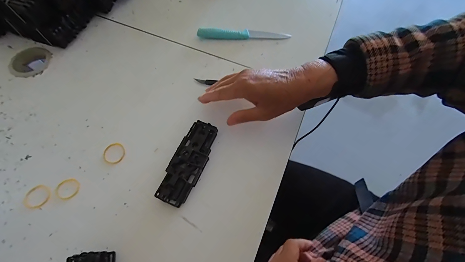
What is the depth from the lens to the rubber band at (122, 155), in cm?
33.5
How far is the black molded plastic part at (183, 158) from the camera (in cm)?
32.2
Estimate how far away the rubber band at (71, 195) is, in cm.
31.2
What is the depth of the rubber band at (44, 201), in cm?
30.5
